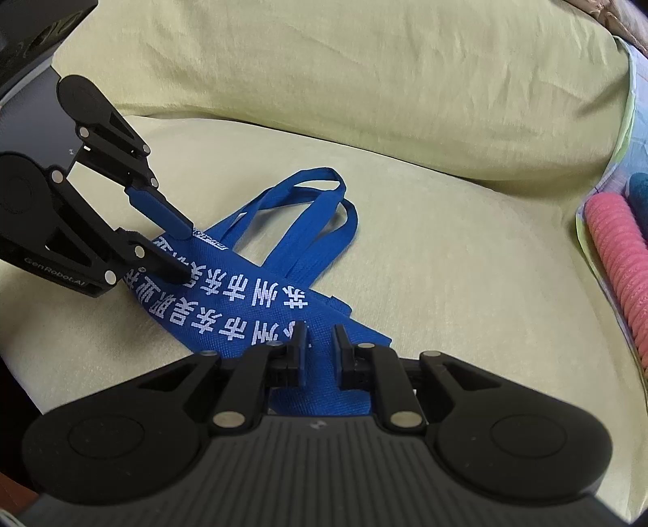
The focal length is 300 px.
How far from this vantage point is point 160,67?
19.94 inches

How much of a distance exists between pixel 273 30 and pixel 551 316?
0.580 m

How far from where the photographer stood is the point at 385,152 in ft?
1.546

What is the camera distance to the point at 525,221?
1.272ft

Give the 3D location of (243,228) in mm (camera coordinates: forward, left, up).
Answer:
(240, 64, 32)

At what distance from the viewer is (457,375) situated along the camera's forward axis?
7.8cm

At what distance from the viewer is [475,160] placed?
0.419 meters

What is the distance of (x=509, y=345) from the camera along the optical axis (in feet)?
0.623

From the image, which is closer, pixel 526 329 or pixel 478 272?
pixel 526 329

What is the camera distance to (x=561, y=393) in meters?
0.157

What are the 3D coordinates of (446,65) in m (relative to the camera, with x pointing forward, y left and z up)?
(0.348, -0.187, 0.302)

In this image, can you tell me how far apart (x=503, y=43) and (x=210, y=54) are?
1.740 feet

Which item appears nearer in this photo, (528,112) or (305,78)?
(528,112)

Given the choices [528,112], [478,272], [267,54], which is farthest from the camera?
[267,54]

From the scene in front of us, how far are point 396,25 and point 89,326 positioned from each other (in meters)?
0.523

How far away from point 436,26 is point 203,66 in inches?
17.66

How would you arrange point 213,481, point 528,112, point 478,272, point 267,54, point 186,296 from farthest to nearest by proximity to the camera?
1. point 267,54
2. point 528,112
3. point 478,272
4. point 186,296
5. point 213,481

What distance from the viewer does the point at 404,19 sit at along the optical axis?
0.330 m

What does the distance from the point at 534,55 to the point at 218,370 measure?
1.760 feet

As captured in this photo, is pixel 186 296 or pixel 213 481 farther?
pixel 186 296

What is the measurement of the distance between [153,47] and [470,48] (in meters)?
0.661

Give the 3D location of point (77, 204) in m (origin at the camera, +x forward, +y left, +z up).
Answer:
(0.095, 0.105, 0.027)

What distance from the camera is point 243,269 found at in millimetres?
187
